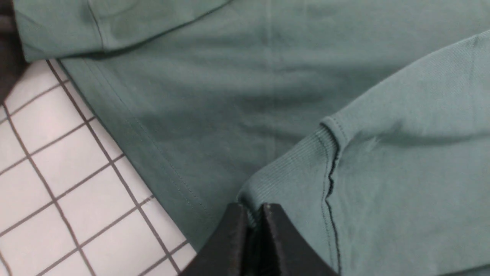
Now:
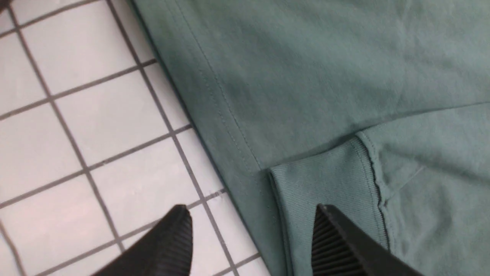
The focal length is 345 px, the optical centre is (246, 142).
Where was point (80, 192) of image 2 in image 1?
[51, 217]
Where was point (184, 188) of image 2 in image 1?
[123, 199]
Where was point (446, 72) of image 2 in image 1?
[309, 73]
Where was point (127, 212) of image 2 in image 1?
[85, 224]
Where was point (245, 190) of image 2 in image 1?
[166, 191]
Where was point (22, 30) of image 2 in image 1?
[11, 117]
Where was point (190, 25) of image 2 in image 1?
[115, 87]
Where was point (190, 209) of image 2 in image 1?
[130, 214]
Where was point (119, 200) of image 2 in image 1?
[78, 216]
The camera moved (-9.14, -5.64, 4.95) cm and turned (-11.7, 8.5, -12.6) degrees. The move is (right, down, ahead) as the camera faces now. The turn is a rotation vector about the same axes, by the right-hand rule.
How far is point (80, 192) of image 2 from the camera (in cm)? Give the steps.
In image 1: (51, 217)
Lens distortion: small
Without the rotation = (51, 217) rotated by (11.7, -8.5, 12.6) degrees = (-26, 96)
Disparity in x = -26 - 80 = -106 px
Pixels from centre = -26 - 246 = -272 px
Depth = (focal length * move right - pixels from centre * move ahead) / disparity = (345 * (-9.14) - (-272) * 4.95) / (-106) = (-3153.3 - (-1346.4)) / (-106) = -1806.9 / (-106) = 17.0 cm
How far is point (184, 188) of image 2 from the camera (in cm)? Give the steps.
In image 1: (123, 199)
Lens distortion: small
Without the rotation = (123, 199) rotated by (11.7, -8.5, 12.6) degrees = (60, 94)
Disparity in x = 60 - 184 = -124 px
Pixels from centre = 60 - 246 = -186 px
Depth = (focal length * move right - pixels from centre * move ahead) / disparity = (345 * (-9.14) - (-186) * 4.95) / (-124) = (-3153.3 - (-920.7)) / (-124) = -2232.6 / (-124) = 18.0 cm
